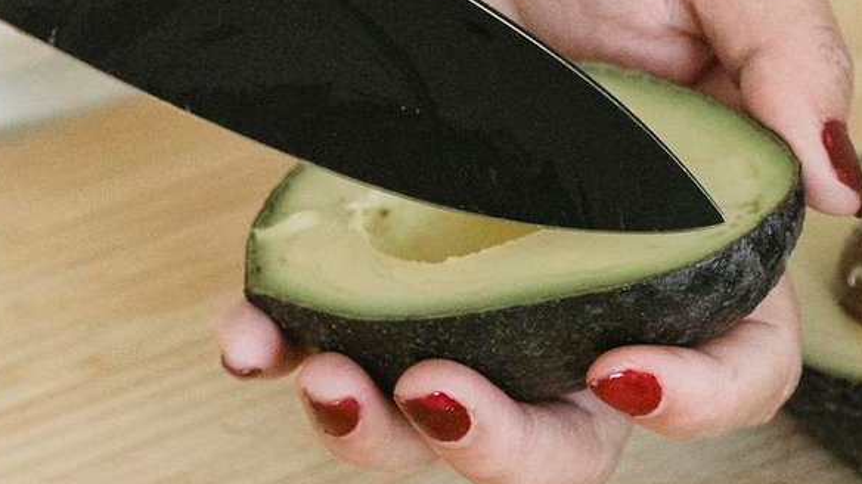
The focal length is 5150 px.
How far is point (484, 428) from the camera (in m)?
0.934
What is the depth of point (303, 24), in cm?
94.7
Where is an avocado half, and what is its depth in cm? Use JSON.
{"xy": [527, 267], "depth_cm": 93.7}
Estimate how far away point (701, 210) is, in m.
0.927
